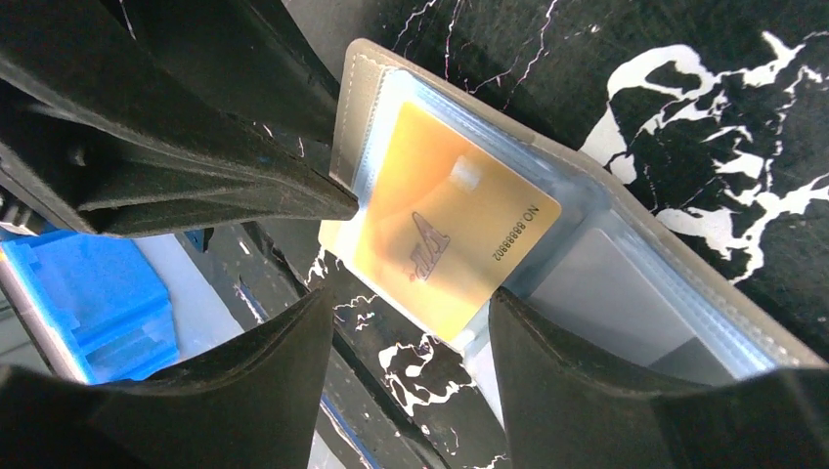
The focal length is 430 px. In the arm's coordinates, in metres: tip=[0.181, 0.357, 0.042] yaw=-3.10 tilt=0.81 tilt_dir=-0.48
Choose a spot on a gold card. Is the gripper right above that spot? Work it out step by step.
Gold card: pixel (458, 217)
Spot straight below the gripper: (429, 279)
Error right in the image ≈ 0.012 m
Error up in the image ≈ 0.030 m
Image right, in the arm's axes = (cos(yaw), sin(yaw)) = (cos(-3.10), sin(-3.10)) = (-0.999, -0.042)
Image up, in the arm's axes = (-sin(yaw), cos(yaw)) = (0.042, -0.999)
Move = error right × image right + error up × image up = 0.012 × (-0.999, -0.042) + 0.030 × (0.042, -0.999) = (-0.011, -0.030) m
Goal = tip + move = (0.181, 0.357) + (-0.011, -0.030) = (0.170, 0.327) m
Length of the move = √((-0.011)² + (-0.030)²) = 0.032 m
Lined up (within 0.02 m)? 0.032 ≥ 0.02, so no
